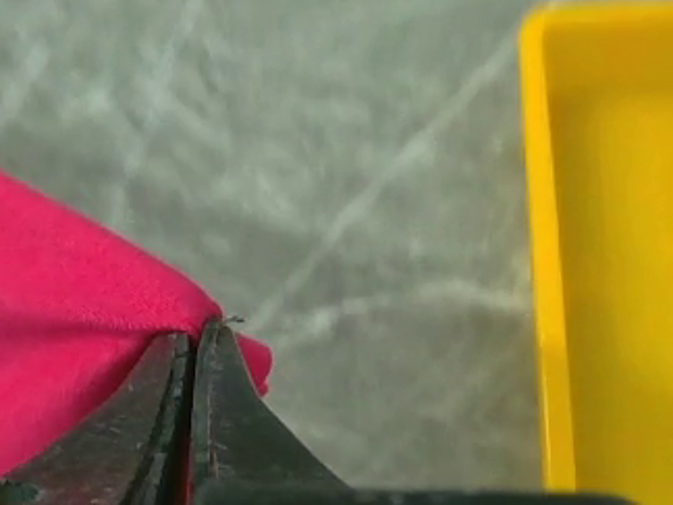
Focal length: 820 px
In this image, the depth of point <308, 44> is roughly 53.4 centimetres.
Seen from the camera, point <534, 370> lies at a depth of 42.7 centimetres.
Of the two, point <568, 21> and point <256, 125>, the one nearest the camera is point <568, 21>.
Point <90, 196> lies at roughly 50.2 centimetres from the camera.
A straight line from point <343, 327> to point <90, 196> would be 18.4 centimetres long.
